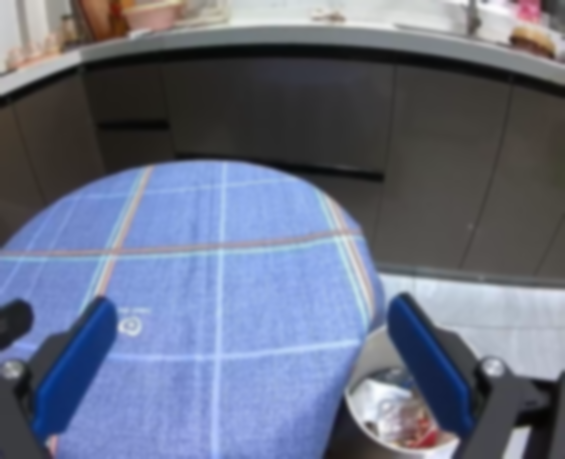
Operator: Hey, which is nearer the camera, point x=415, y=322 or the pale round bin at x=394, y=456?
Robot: point x=415, y=322
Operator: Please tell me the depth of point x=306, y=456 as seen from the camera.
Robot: 242 millimetres
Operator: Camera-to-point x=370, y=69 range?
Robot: 761 millimetres
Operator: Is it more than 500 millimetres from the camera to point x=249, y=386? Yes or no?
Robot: no
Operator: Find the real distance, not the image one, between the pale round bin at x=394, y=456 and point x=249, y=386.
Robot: 211 millimetres
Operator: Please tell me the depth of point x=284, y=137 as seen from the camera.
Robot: 943 millimetres
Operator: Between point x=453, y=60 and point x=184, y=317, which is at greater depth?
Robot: point x=453, y=60
